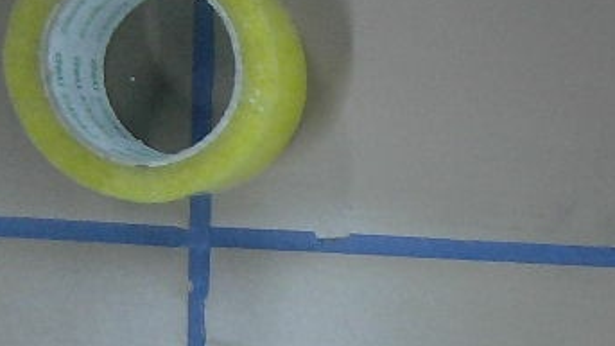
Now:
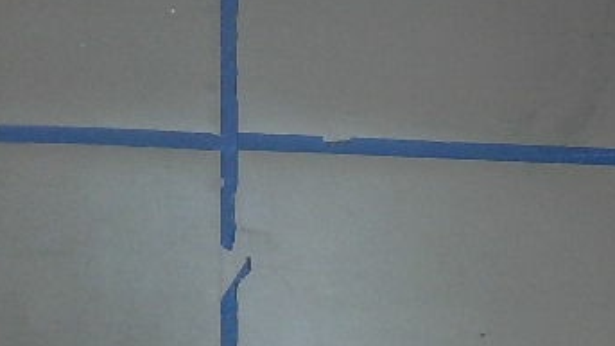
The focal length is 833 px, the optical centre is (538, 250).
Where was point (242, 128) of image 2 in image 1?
[216, 221]
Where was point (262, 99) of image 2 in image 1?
[240, 187]
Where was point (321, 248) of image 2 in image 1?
out of view
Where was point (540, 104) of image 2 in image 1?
[579, 198]
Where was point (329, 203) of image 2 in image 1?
[320, 311]
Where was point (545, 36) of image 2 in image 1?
[587, 117]
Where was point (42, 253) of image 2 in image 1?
out of view
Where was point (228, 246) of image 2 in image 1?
out of view
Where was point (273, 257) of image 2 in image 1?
out of view
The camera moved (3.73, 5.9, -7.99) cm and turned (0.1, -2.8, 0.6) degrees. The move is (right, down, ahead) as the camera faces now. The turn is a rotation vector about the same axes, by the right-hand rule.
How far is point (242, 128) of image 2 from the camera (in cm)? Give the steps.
In image 1: (216, 221)
Lens distortion: small
Corrected for the turn = (216, 221) rotated by (-0.1, 2.8, -0.6) degrees = (262, 226)
Parallax in y = 226 - 128 = 98 px
Pixels from centre = 226 - 250 = -24 px
Depth = (focal length × move down - pixels from centre × move ahead) / parallax = (833 × 5.9 - (-24) × (-7.99)) / 98 = (4914.7 - 191.76) / 98 = 4722.94 / 98 = 48.2 cm
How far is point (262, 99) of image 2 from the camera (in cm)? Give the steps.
In image 1: (240, 187)
Lens distortion: small
Corrected for the turn = (240, 187) rotated by (-0.1, 2.8, -0.6) degrees = (285, 192)
Parallax in y = 192 - 99 = 93 px
Pixels from centre = 192 - 250 = -58 px
Depth = (focal length × move down - pixels from centre × move ahead) / parallax = (833 × 5.9 - (-58) × (-7.99)) / 93 = (4914.7 - 463.42) / 93 = 4451.28 / 93 = 47.9 cm
